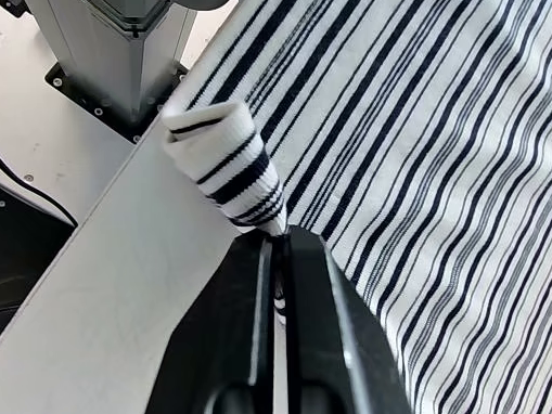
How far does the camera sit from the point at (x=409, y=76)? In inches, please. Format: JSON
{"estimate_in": 5.1}

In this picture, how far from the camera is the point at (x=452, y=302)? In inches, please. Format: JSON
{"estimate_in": 5.8}

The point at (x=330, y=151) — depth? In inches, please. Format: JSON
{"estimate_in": 4.7}

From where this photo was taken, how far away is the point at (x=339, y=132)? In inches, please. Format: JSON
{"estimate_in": 4.7}

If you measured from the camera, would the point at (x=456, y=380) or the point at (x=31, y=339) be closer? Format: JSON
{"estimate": "point at (x=31, y=339)"}

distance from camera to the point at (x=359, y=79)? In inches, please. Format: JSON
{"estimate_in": 4.8}

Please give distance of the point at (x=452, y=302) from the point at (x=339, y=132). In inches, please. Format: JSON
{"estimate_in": 3.7}

